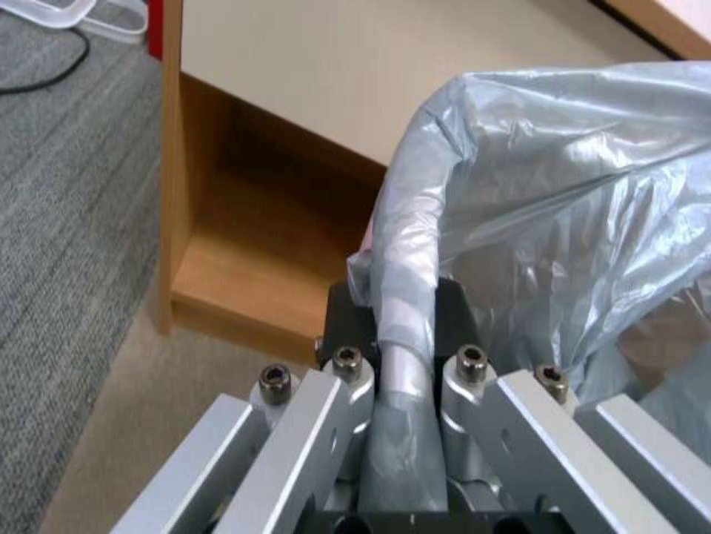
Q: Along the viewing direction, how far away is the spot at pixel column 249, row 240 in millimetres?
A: 495 mm
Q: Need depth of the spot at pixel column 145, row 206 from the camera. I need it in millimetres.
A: 544 mm
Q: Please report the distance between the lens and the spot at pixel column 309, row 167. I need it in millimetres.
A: 635 mm
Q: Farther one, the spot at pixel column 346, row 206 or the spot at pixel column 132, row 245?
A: the spot at pixel column 346, row 206
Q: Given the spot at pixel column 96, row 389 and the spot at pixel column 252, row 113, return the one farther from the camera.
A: the spot at pixel column 252, row 113
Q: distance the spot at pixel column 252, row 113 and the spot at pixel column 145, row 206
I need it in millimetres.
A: 206 mm
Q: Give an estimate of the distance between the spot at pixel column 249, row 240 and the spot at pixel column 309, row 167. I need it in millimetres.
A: 185 mm
